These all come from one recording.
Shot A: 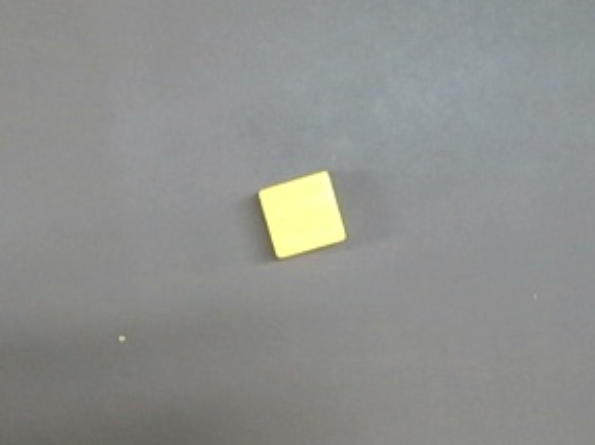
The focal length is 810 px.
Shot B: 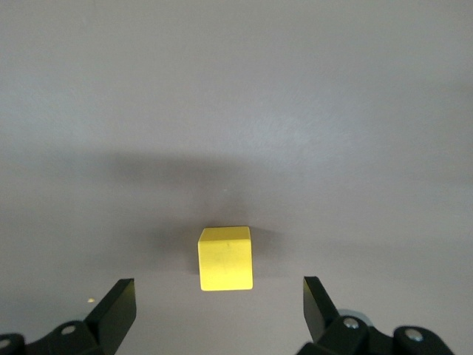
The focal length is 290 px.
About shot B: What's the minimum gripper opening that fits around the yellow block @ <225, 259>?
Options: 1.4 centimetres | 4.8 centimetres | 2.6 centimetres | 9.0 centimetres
4.8 centimetres
